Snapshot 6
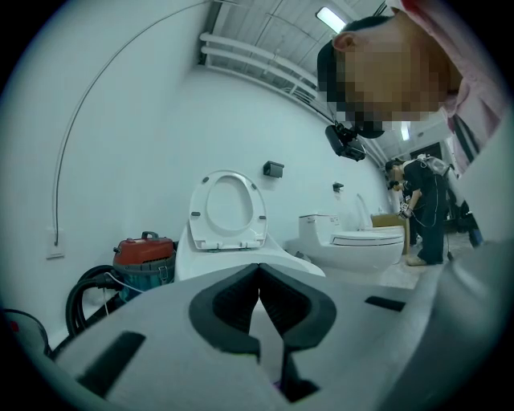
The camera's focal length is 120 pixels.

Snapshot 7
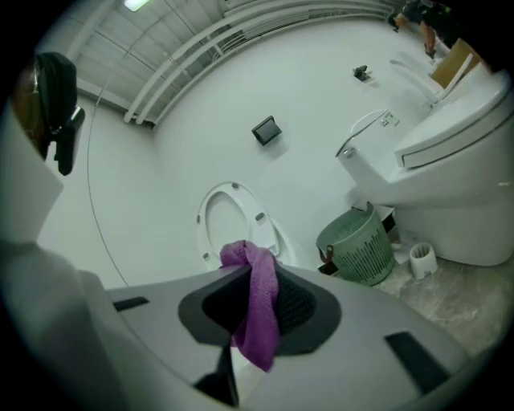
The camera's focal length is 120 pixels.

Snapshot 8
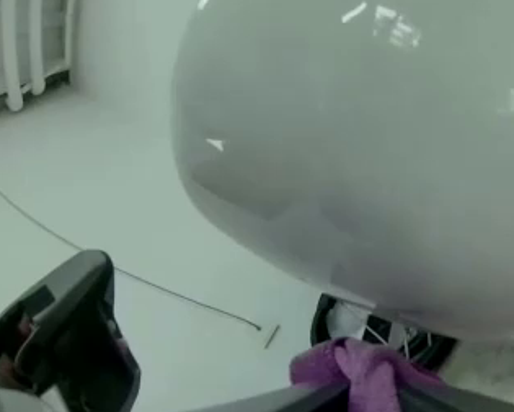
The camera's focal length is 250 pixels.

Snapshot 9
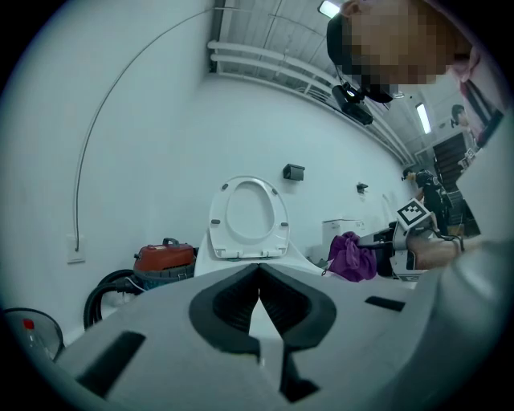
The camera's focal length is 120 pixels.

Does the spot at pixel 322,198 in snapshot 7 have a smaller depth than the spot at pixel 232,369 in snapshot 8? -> no
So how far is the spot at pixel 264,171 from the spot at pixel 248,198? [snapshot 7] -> 16.4 inches
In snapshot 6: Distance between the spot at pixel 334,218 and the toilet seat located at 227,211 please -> 35.8 inches
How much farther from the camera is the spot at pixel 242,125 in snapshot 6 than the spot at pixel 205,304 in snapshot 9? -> 41.8 inches
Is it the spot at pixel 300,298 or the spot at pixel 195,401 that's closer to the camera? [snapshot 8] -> the spot at pixel 195,401
